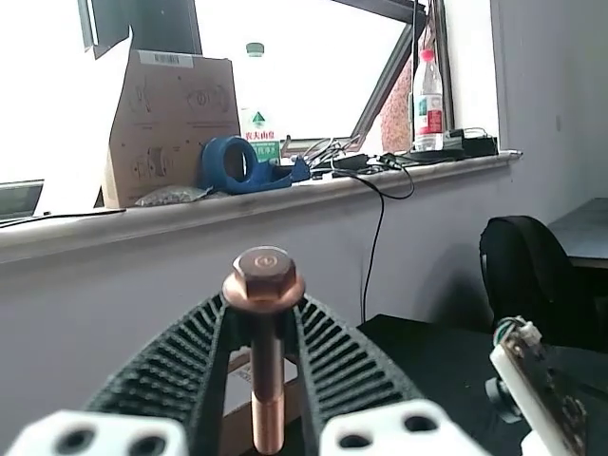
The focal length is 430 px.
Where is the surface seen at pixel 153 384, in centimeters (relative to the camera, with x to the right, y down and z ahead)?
(-2.7, 3.1, 8.3)

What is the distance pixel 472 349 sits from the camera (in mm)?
746

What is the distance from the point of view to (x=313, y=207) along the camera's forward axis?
76.6 cm

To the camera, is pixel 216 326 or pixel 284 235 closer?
pixel 216 326

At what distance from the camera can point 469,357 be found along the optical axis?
71.0 centimetres

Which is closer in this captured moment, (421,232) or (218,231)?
(218,231)

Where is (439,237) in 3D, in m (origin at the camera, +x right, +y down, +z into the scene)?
(0.380, 0.045, 1.142)

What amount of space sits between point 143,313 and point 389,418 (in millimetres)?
478

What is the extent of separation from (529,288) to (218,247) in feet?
2.604

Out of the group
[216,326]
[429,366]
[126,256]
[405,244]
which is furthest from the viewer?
[405,244]

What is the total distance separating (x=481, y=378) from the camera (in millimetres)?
638

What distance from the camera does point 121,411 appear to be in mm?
76

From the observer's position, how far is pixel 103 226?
0.466m

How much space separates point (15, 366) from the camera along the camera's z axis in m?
0.404

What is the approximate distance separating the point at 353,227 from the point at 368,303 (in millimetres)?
168

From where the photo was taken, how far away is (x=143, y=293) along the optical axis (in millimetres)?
505
